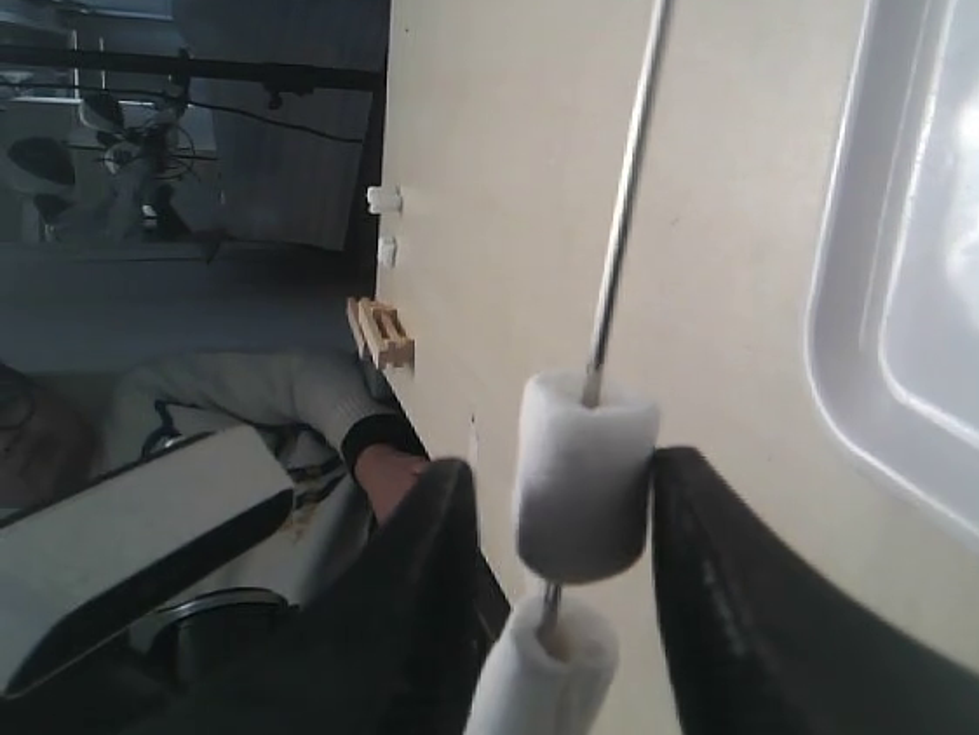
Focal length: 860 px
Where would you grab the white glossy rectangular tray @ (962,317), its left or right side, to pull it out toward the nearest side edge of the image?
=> right
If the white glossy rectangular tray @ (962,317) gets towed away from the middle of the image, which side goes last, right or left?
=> left
